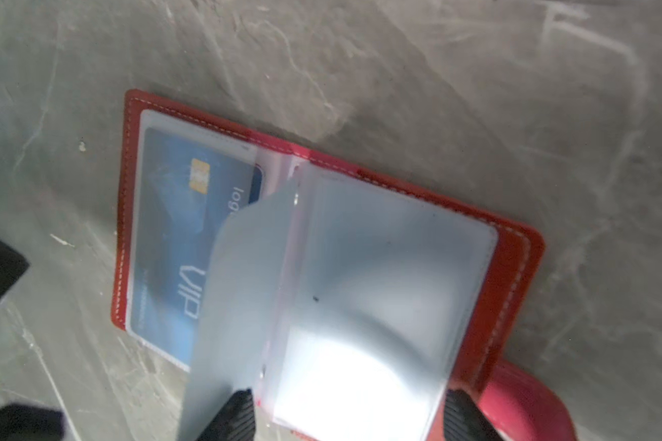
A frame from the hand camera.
In your own frame, how far and which ways do you need to move to touch the blue card at (197, 184)? In m, please.
Move 0.059 metres to the left, 0.035 metres up and 0.069 metres forward.
